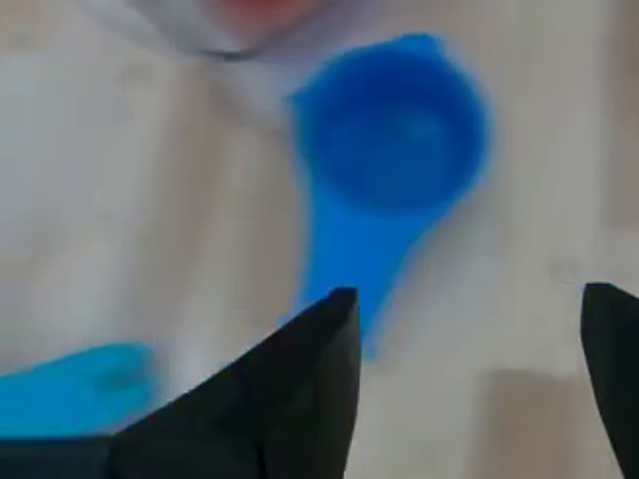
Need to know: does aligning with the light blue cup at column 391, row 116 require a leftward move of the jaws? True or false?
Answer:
true
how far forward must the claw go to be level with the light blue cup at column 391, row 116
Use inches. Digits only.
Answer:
8.4
